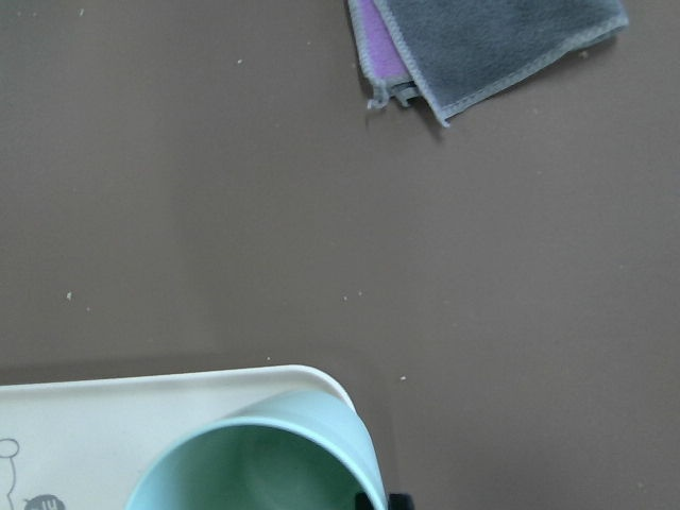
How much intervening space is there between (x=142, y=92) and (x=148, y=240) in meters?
0.089

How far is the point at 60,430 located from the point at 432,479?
0.740ft

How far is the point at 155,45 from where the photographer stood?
0.965 ft

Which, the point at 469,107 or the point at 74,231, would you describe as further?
the point at 74,231

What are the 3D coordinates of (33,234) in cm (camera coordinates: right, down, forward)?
(-19.3, -1.2, 30.7)

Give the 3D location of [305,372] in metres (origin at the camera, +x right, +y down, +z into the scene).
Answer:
(-0.019, 0.065, 0.267)

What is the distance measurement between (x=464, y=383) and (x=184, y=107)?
22.4 cm

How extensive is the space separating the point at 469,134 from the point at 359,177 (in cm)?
6.3

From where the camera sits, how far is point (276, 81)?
11.07 inches

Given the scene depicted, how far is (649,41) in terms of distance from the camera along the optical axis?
24.8cm

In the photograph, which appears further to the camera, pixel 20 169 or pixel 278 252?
pixel 20 169

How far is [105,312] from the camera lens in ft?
0.977

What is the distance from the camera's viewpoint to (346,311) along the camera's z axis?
0.273 m

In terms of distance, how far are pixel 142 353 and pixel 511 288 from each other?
215mm

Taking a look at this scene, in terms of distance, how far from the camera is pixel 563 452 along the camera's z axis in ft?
0.831

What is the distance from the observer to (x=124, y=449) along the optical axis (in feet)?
0.963

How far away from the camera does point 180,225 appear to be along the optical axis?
290 millimetres

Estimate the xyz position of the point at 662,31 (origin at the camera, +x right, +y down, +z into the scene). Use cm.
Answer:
(16.2, -11.2, 24.7)

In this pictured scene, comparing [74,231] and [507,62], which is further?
[74,231]

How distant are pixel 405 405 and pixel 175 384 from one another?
133 mm

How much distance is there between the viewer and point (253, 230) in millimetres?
283
